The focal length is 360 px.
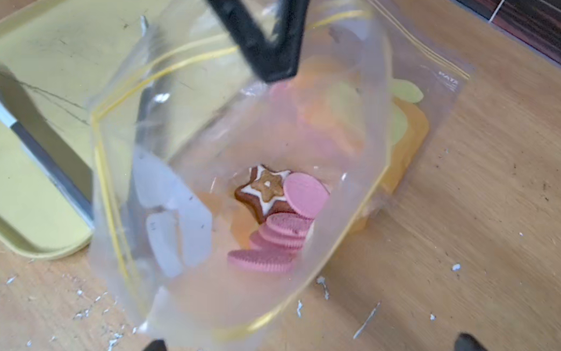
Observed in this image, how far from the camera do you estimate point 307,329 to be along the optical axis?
257 millimetres

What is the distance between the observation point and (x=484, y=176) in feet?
1.083

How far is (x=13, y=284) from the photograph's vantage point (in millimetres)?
258

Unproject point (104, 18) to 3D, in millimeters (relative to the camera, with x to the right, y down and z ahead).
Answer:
(-184, -155, 382)

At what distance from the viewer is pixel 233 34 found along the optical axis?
0.131 metres

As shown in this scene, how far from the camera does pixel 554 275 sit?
28.9 cm

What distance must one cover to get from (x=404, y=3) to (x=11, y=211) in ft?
1.507

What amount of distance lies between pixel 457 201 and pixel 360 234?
98mm

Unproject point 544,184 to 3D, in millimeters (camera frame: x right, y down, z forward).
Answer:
(253, 7, 332)

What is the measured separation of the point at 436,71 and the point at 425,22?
0.083 m

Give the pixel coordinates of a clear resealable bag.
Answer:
(171, 142)

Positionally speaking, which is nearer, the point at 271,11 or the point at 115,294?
the point at 271,11

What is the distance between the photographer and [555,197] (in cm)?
32.7

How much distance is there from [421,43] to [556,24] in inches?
7.14

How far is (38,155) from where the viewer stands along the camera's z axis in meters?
0.289

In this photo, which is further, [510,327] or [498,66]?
[498,66]

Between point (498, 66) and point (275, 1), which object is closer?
point (275, 1)

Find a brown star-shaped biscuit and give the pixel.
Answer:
(264, 187)

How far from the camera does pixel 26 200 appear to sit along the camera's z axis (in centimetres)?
28.3
